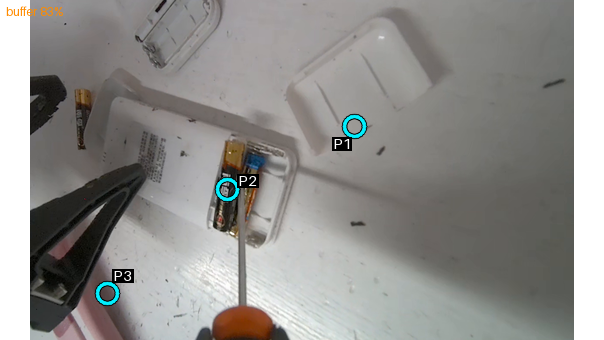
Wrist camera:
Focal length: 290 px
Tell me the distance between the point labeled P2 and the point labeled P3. 5.6 inches
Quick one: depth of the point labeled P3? 7.7 inches
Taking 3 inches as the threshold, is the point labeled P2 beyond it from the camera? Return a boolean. true
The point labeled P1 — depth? 5.8 inches
